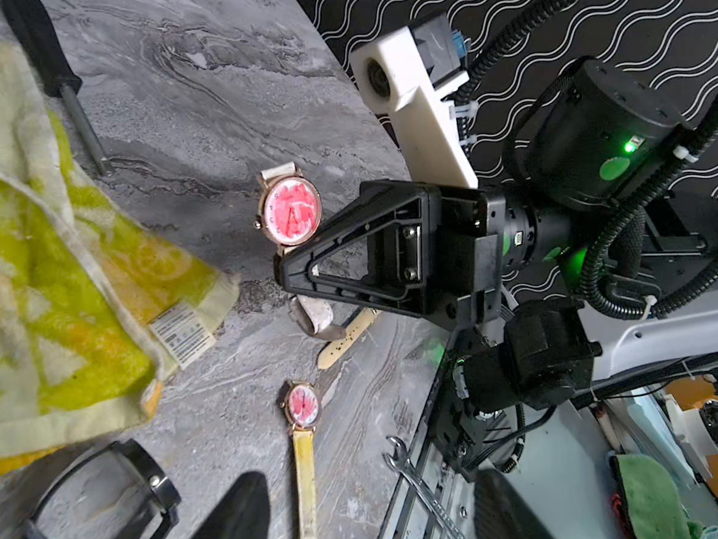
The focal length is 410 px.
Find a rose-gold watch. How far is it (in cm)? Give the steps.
Position in the image: (292, 212)
Opposite edges: (259, 204), (321, 205)
Apparent size = √((321 − 259)² + (205 − 204)²) = 62 px
True size ≈ 2.9 cm
Depth = focal length × true size ÷ apparent size = 410 × 2.9 ÷ 62 = 19.2 cm
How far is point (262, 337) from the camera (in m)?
0.316
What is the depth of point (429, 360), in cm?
46.9
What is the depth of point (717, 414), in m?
1.158
